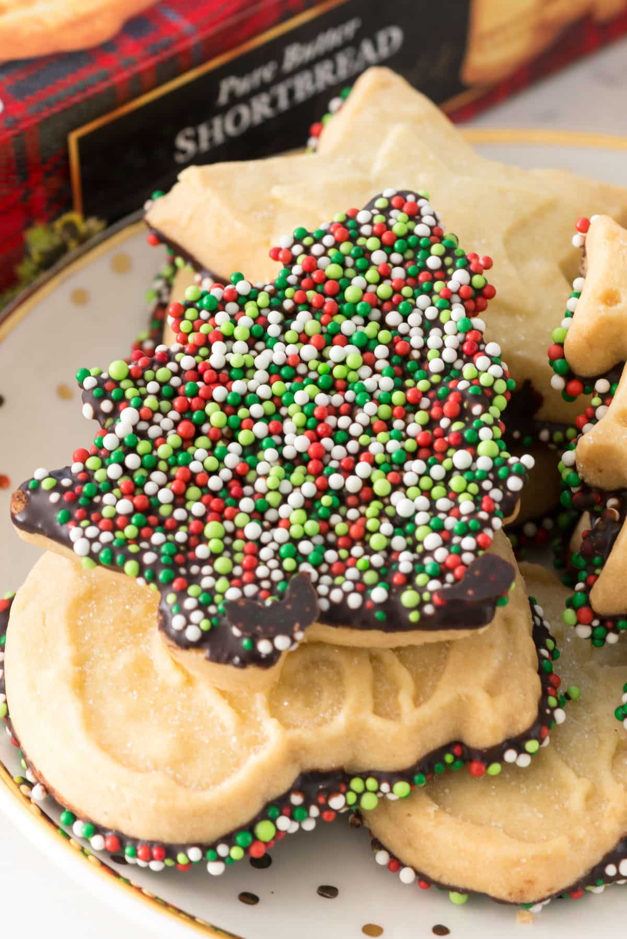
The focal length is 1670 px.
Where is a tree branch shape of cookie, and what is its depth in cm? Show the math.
Position in the image: (306, 446)
Endpoints: (118, 570), (494, 292)
Span in the image = sqrt((494 - 118)**2 + (570 - 292)**2) = 468 px
True span ~ 4.6 cm
Distance = focal length * true span / span in the image = 1670 * 4.6 / 468 = 16.4 cm
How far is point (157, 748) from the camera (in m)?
0.162
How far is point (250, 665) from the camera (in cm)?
15.2
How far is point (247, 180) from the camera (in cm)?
19.3
